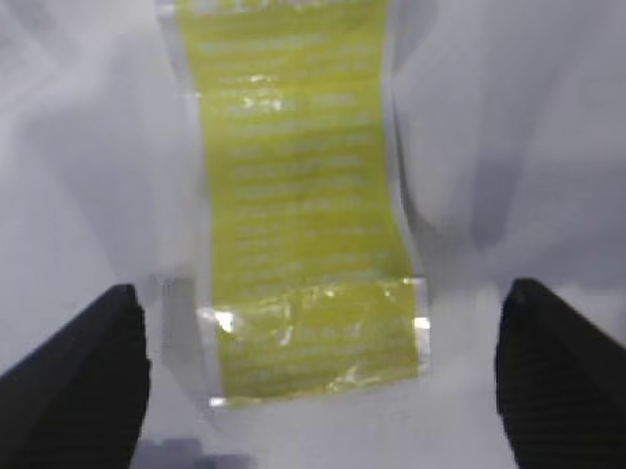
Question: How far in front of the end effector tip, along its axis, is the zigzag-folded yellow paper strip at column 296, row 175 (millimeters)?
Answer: roughly 11 mm

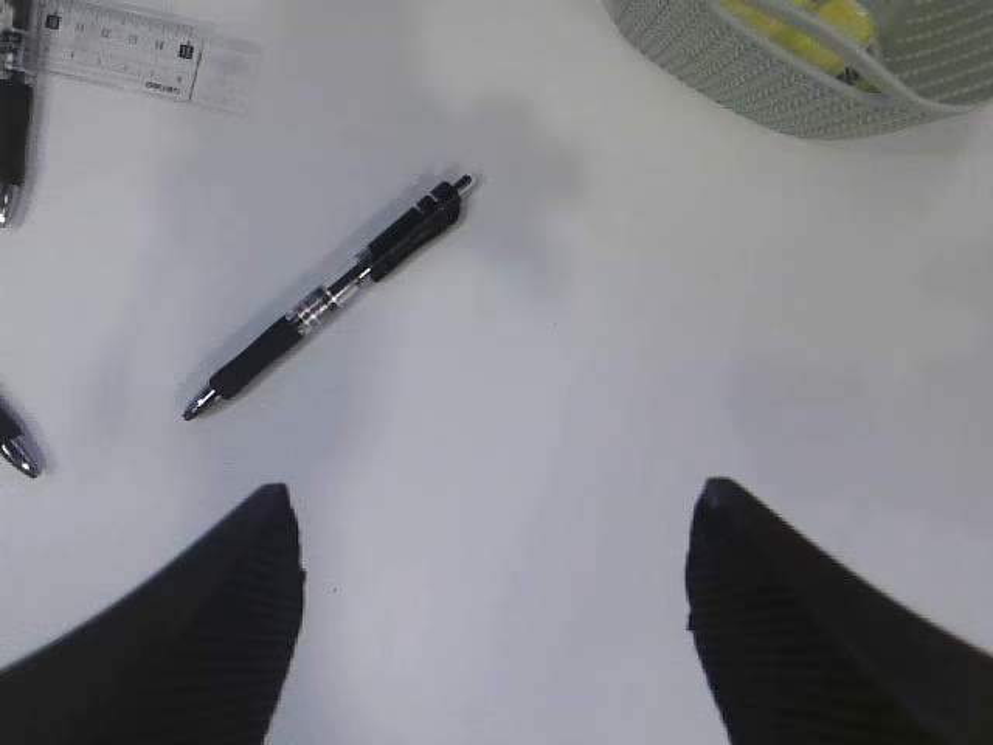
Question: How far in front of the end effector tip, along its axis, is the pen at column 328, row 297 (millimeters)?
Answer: roughly 185 mm

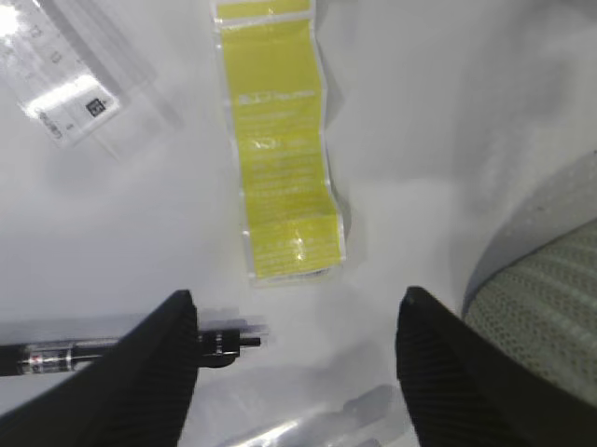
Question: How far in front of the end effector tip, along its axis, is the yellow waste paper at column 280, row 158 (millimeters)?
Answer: roughly 76 mm

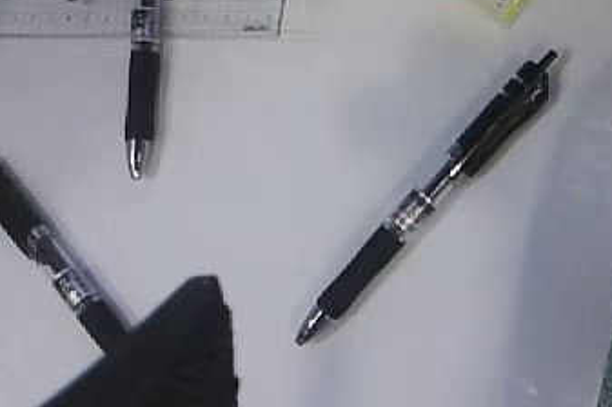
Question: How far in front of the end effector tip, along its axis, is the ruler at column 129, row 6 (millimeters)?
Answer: roughly 274 mm

